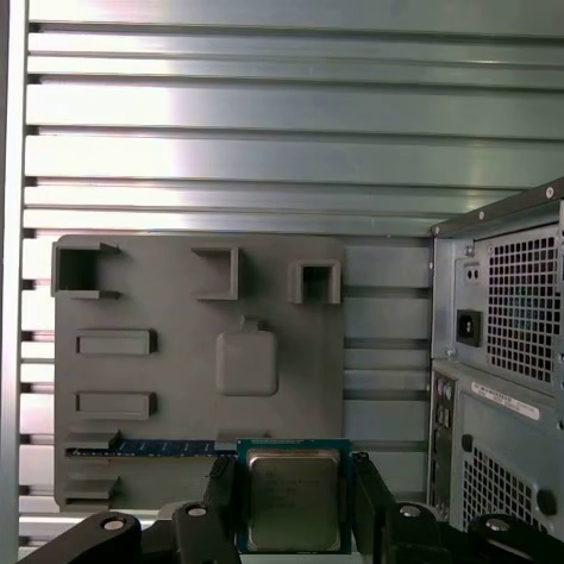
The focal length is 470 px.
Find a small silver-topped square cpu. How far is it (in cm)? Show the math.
Position in the image: (294, 514)
Edges: (250, 500), (338, 500)
Size in pixels = 338 - 250 = 88 px
Real size ~ 2.7 cm
Distance from the camera = focal length * real size / size in pixels = 470 * 2.7 / 88 = 14.4 cm
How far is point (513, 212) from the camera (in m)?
0.242
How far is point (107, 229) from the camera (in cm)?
36.3
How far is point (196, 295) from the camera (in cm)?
32.1
